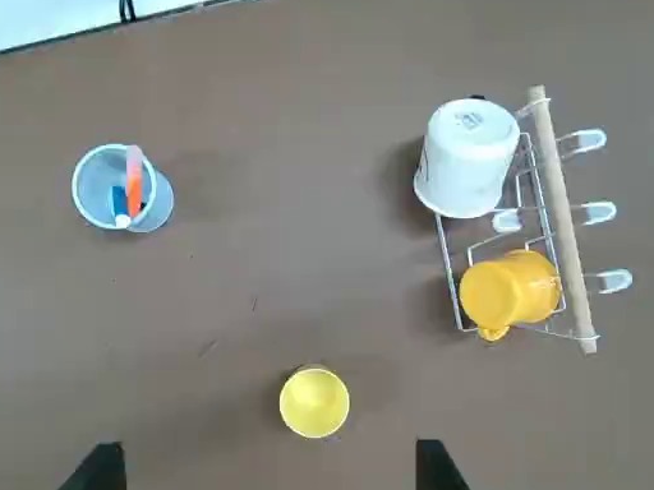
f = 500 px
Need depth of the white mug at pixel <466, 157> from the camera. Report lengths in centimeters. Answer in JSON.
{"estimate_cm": 45.7}
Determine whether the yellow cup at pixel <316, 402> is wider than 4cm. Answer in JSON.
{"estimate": true}
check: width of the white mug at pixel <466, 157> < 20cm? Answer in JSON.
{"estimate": true}
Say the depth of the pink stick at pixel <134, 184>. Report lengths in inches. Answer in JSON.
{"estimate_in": 20.9}
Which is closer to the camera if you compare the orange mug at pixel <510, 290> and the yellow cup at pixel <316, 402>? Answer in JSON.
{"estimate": "orange mug"}
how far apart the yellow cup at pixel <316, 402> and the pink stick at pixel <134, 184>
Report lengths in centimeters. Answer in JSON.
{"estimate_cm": 32.0}
